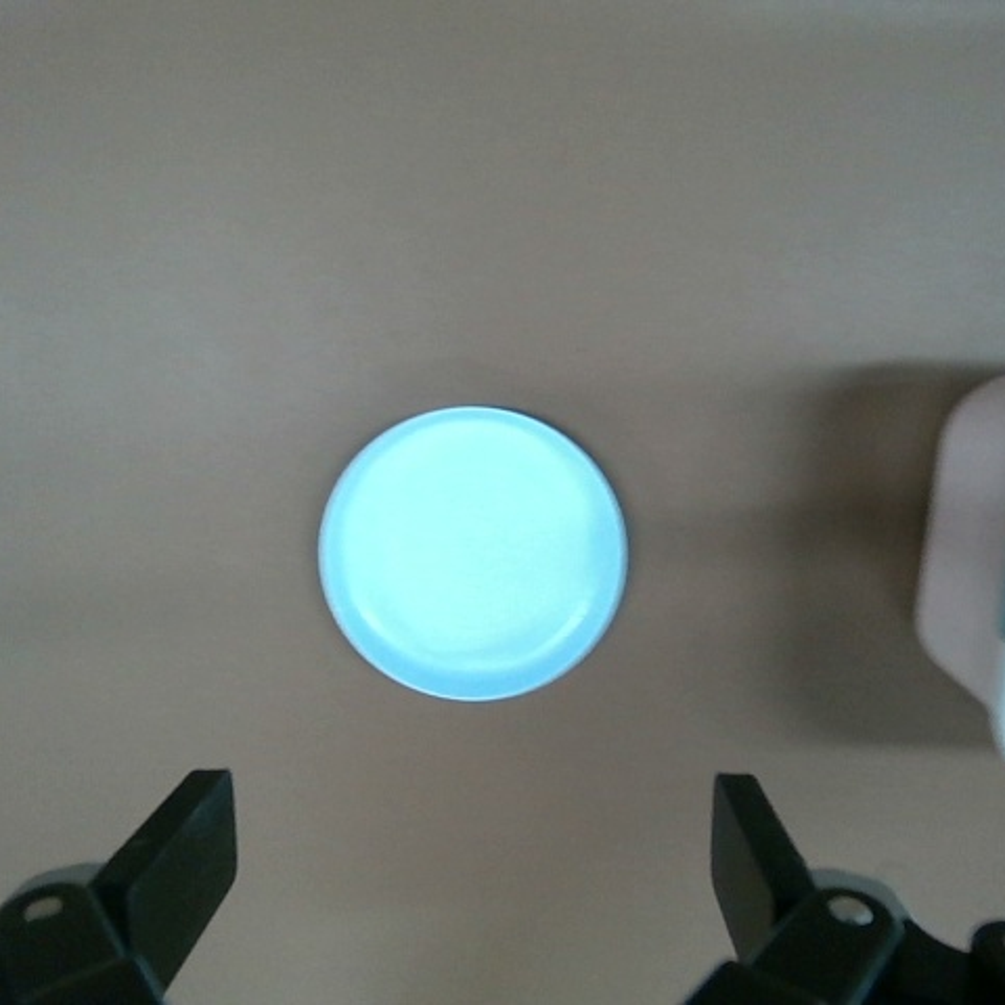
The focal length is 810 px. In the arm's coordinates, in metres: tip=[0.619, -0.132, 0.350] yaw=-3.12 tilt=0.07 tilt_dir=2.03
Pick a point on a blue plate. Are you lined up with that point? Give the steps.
Blue plate: pixel (470, 551)
Going straight down, the gripper lands at: (492, 529)
Offset right in the picture ≈ -0.014 m
Offset up in the picture ≈ -0.014 m
Picture right, in the arm's axes = (cos(yaw), sin(yaw)) = (cos(-3.12), sin(-3.12)) = (-1.000, -0.022)
Picture up, in the arm's axes = (-sin(yaw), cos(yaw)) = (0.022, -1.000)
Move = offset right · picture right + offset up · picture up = -0.014 · (-1.000, -0.022) + (-0.014) · (0.022, -1.000) = (0.014, 0.014) m
Target = tip + move = (0.619, -0.132) + (0.014, 0.014) = (0.633, -0.118) m
Distance to move = √(0.014² + 0.014²) = 0.01980 m
Lined up (within 0.02 m)? 0.01980 < 0.02, so yes
